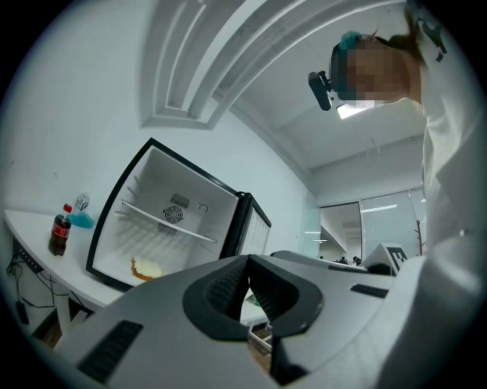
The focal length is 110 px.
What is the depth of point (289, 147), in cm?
217.3
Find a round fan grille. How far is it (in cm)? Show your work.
Location: (174, 214)
Edge pixels: (163, 215), (183, 215)
Size in the image = 183 - 163 = 20 px
Real size: about 8.8 cm
Depth = focal length * real size / size in the image = 110 * 8.8 / 20 = 48.4 cm
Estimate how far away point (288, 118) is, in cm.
163.9
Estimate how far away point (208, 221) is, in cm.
57.3
